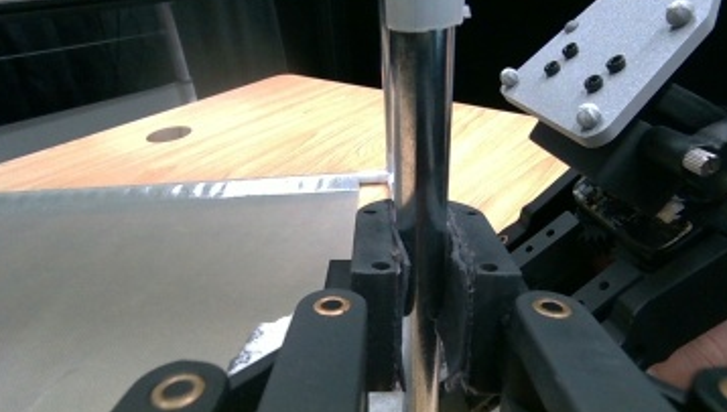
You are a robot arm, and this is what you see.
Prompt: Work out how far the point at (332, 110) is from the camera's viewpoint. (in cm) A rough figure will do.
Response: 54cm

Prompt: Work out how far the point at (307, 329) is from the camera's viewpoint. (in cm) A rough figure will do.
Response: 7cm

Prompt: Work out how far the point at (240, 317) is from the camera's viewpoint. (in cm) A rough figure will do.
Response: 25cm

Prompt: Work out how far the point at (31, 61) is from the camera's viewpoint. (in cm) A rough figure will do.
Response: 154cm

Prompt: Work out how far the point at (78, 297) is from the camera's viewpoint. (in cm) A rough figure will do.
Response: 28cm

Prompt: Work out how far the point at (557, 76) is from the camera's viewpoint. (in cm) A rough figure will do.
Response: 13cm

